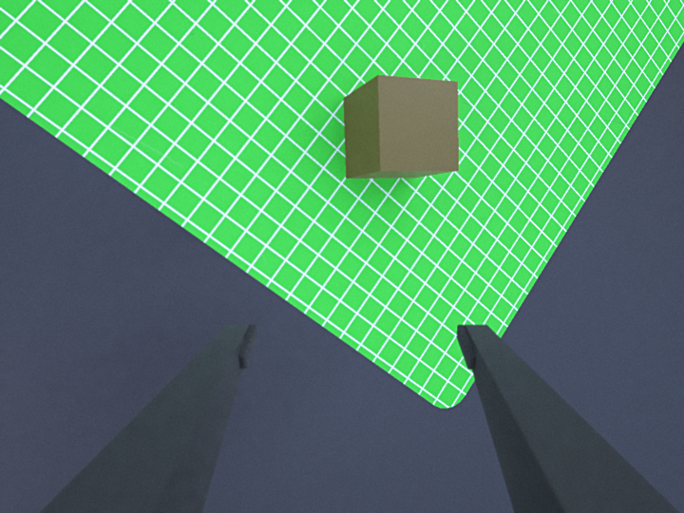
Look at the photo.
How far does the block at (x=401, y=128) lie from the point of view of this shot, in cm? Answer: Roughly 16.5 cm from the viewpoint.
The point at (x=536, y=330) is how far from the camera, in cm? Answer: The camera is 23.9 cm from the point at (x=536, y=330).
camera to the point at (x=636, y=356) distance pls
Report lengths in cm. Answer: About 26.8 cm from the camera.
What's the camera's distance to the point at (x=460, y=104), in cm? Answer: Looks like 21.2 cm.
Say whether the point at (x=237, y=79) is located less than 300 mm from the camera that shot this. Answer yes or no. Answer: yes
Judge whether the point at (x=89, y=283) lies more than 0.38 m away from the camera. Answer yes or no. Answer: no
